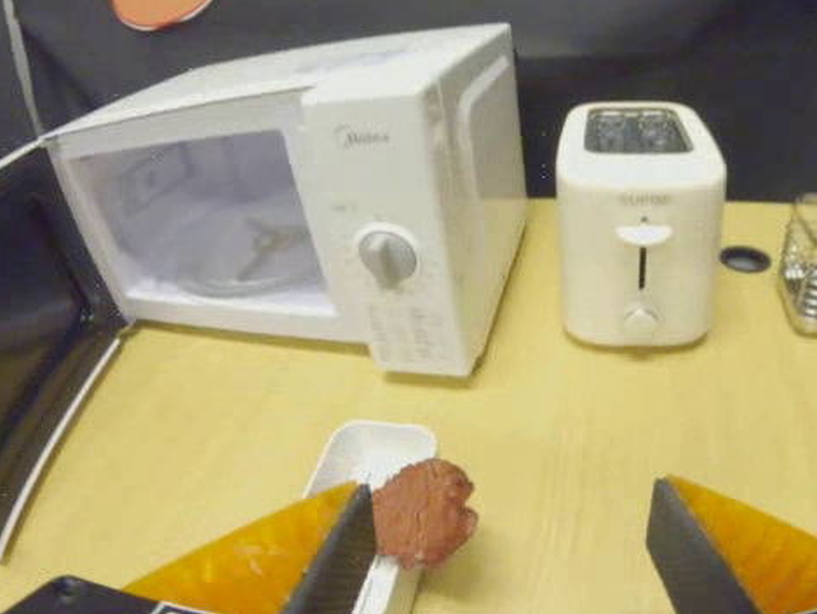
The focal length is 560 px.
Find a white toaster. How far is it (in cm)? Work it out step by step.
Location: (641, 218)
Endpoints: (558, 225), (722, 225)
Size in pixels = 722 - 558 = 164 px
Physical size ≈ 12.4 cm
Depth = focal length · physical size / size in pixels = 560 · 12.4 / 164 = 42.3 cm
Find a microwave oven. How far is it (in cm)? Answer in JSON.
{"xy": [345, 192], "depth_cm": 35.0}
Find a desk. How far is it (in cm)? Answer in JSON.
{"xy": [591, 454], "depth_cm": 35.6}
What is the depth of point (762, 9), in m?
0.60
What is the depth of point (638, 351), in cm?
44.9
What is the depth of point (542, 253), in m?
0.61
